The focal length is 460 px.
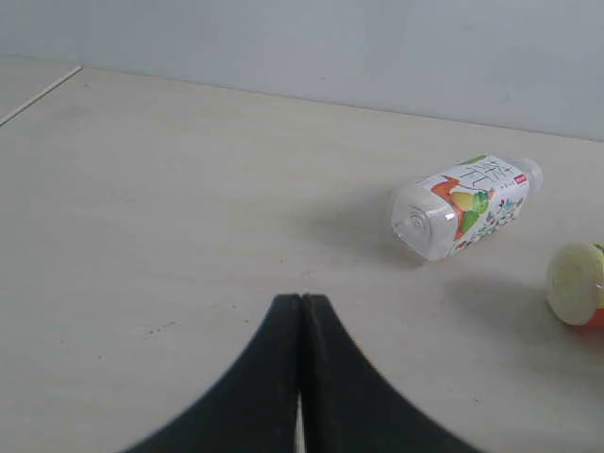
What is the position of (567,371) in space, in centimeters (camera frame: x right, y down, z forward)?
(18.8, 11.7, 33.0)

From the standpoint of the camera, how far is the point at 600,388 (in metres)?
0.32

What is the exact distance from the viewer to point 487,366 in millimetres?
327

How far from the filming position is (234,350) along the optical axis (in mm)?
317

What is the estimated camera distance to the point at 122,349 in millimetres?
310

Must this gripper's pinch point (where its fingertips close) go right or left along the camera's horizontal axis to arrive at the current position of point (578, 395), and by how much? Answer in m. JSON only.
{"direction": "right", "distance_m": 0.185}

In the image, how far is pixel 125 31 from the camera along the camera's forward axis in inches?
25.05

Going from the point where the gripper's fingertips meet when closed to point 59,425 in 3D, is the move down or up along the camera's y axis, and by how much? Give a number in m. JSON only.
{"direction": "down", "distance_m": 0.093}

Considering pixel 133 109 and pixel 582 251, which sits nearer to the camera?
pixel 582 251

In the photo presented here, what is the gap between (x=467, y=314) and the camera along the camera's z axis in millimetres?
365

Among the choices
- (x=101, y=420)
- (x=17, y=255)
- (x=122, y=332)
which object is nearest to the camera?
(x=101, y=420)

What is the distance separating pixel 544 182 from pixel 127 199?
46.0 cm

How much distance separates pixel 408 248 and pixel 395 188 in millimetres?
101

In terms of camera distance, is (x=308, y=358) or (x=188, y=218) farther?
(x=188, y=218)

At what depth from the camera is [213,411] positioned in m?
0.07

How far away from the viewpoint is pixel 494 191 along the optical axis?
1.322ft

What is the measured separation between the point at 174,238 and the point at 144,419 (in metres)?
0.16

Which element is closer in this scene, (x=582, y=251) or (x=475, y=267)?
(x=582, y=251)

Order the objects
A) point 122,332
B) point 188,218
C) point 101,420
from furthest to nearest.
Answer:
point 188,218, point 122,332, point 101,420

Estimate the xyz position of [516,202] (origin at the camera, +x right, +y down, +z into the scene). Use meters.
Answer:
(0.198, -0.003, 0.429)

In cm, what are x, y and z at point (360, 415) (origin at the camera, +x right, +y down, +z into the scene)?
(0.9, 3.0, 6.8)

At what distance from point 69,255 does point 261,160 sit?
223 millimetres

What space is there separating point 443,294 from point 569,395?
10.7cm

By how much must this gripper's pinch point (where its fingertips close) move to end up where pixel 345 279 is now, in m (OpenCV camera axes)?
(0.036, 0.029, 0.263)

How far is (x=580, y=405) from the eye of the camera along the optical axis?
0.31 meters

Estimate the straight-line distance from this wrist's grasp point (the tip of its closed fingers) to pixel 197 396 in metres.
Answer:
0.20

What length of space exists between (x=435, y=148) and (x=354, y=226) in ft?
0.68
